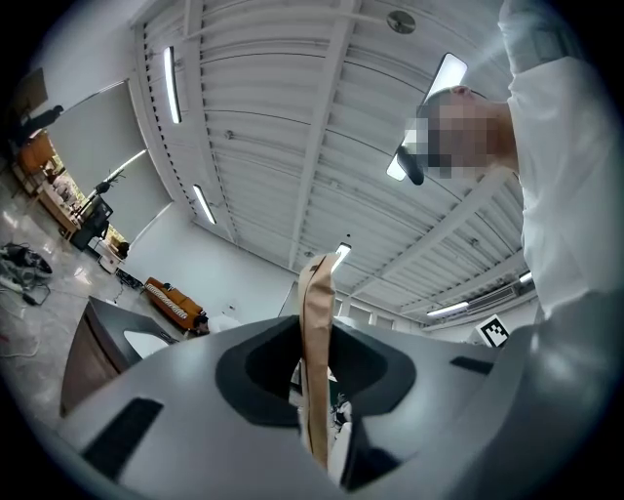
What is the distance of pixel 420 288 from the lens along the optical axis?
2.964 metres

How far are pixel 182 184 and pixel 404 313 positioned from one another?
299.17 inches

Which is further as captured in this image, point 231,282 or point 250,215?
point 231,282

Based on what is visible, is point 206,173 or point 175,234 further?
point 175,234

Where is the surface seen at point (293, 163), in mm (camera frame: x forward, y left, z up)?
(1809, 244, 1137)

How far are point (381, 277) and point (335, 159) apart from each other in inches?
95.36

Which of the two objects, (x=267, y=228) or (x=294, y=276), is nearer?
(x=267, y=228)

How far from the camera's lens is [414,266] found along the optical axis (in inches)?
98.10

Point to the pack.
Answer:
(314,294)

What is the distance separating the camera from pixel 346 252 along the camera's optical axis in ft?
7.634

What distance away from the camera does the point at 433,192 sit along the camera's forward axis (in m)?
1.415

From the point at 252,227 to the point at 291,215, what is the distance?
1.345m

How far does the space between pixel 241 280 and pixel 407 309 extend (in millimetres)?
4859

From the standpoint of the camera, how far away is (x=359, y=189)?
5.889ft

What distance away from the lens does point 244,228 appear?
3.601 meters

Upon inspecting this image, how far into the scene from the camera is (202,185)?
282.1cm

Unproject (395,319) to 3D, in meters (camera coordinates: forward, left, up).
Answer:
(4.130, -2.696, -2.324)

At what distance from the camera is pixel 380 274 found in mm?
2920
